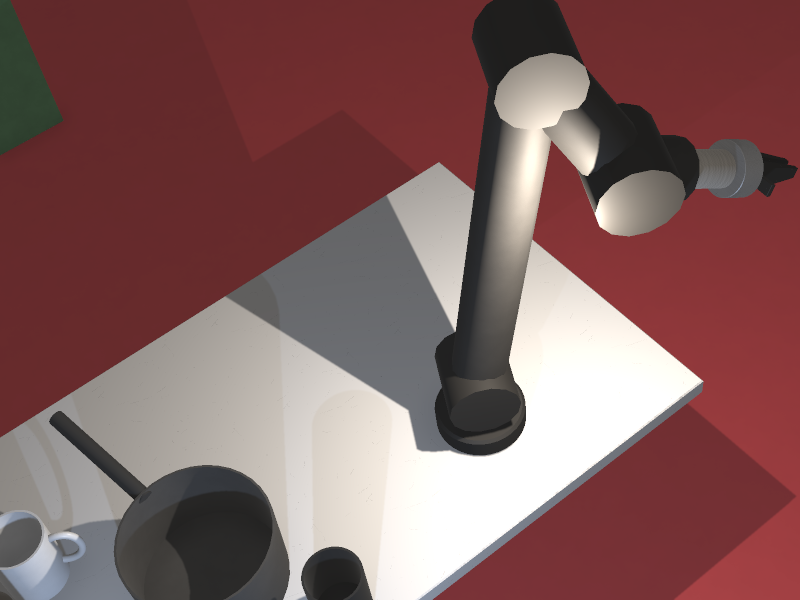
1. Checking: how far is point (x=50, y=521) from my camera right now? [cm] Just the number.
164
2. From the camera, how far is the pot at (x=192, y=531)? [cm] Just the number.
160
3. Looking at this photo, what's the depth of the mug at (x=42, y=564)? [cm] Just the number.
152
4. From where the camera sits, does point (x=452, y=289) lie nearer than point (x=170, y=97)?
yes
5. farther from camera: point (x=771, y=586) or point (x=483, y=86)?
point (x=483, y=86)
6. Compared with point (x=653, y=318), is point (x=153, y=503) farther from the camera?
no
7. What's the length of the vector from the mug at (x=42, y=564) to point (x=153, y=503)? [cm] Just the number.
16
